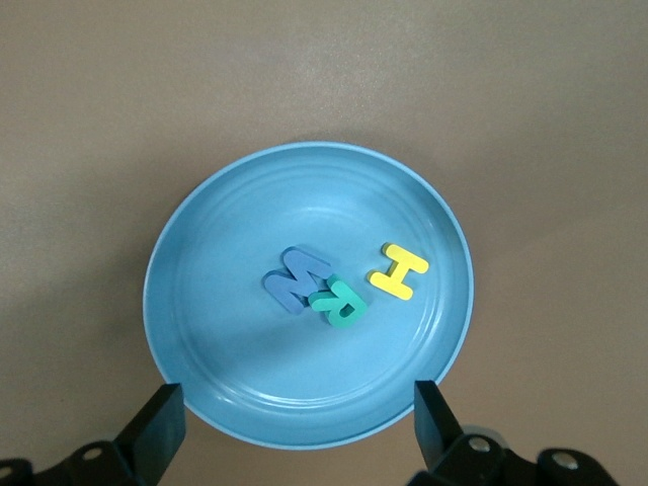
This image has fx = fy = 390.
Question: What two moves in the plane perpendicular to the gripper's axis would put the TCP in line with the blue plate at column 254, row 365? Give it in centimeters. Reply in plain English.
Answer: The in-plane displacement from the gripper axis to the blue plate at column 254, row 365 amounts to 3.6 centimeters left and 3.1 centimeters down.

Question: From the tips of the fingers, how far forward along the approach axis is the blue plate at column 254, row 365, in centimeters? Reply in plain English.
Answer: The forward offset of the blue plate at column 254, row 365 from the gripper's fingertips along the gripper's pointing direction is 9.2 centimeters.

